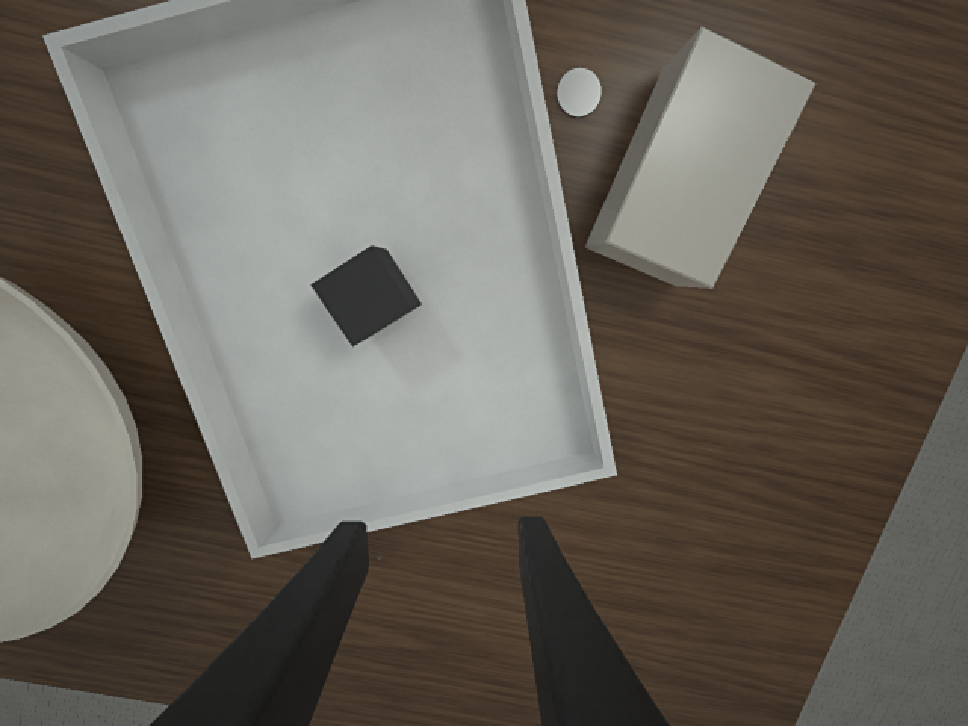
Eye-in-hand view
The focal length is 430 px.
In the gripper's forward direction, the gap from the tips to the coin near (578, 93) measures 11.9 cm.
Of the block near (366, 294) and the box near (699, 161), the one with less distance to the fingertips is the block.
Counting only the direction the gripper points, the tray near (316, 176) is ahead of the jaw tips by 11.9 cm.
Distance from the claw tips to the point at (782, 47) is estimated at 25.6 cm.
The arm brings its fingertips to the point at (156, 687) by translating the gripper 18.9 cm to the left, 17.8 cm down and 13.5 cm forward.
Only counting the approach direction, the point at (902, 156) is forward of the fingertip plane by 12.2 cm.
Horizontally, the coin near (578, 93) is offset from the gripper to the right.
